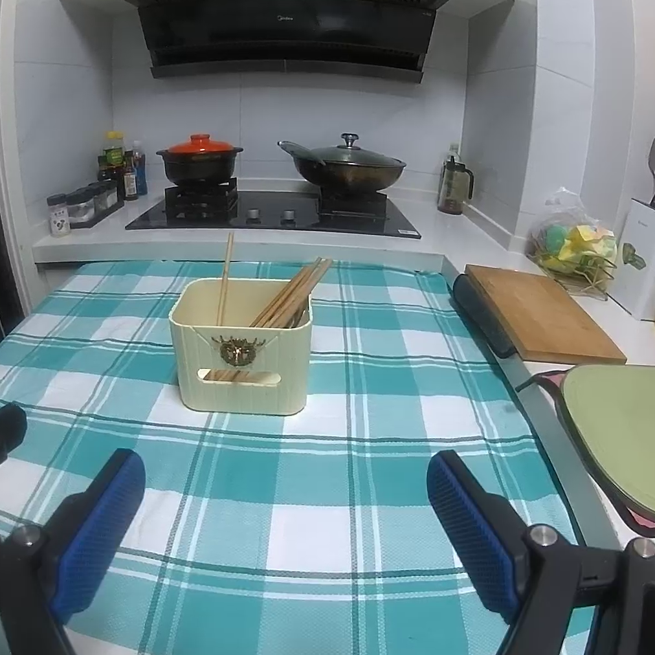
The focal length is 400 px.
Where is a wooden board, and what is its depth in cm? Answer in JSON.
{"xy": [547, 326], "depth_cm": 53.1}
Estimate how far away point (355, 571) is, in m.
0.311
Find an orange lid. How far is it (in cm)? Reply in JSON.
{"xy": [199, 142], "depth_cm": 100.3}
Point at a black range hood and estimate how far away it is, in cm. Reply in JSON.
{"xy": [321, 16], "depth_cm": 86.9}
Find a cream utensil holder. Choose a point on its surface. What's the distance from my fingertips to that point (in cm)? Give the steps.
Where the fingertips would meet: pixel (287, 449), depth ≈ 12.9 cm
Cream utensil holder: pixel (274, 355), depth ≈ 43.9 cm
Ahead = object depth − fingertip depth = 43.9 − 12.9 = 31.0 cm
Right of the fingertips ≈ -1.2 cm
Down from the fingertips ≈ -1.9 cm
Straight-line distance = √(ahead² + right² + down²) = √(31.0² + (-1.2)² + (-1.9)²) = 31.1 cm
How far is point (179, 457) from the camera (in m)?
0.422
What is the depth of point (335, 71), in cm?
110.3
